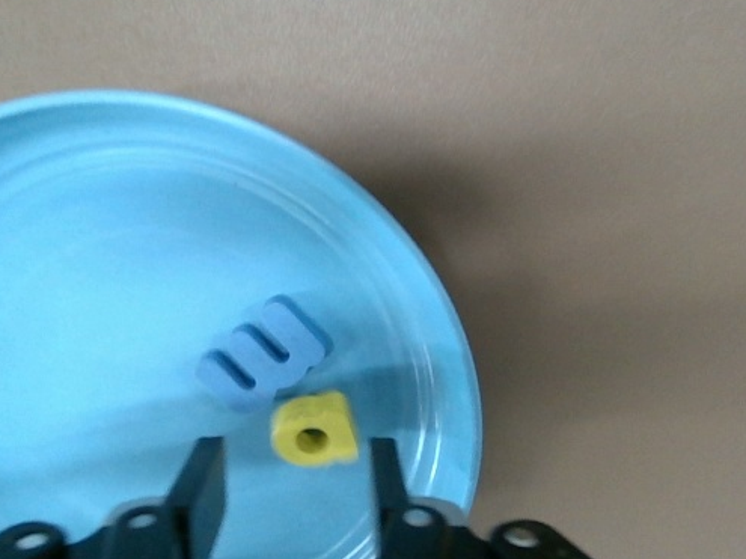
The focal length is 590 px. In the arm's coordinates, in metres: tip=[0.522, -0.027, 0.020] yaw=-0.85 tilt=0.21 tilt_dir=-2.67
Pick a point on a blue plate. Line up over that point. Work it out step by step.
Blue plate: at (50, 258)
Going straight down, the gripper lands at: (297, 457)
Error right in the image ≈ -0.074 m
Error up in the image ≈ 0.055 m
Image right, in the arm's axes = (cos(yaw), sin(yaw)) = (cos(-0.85), sin(-0.85)) = (0.660, -0.751)
Image up, in the arm's axes = (-sin(yaw), cos(yaw)) = (0.751, 0.660)
Move = error right × image right + error up × image up = -0.074 × (0.660, -0.751) + 0.055 × (0.751, 0.660) = (-0.008, 0.092) m
Goal = tip + move = (0.522, -0.027) + (-0.008, 0.092) = (0.514, 0.065) m
Length of the move = √((-0.008)² + 0.092²) = 0.092 m
Lined up before the move (within 0.02 m)? 0.092 ≥ 0.02, so no
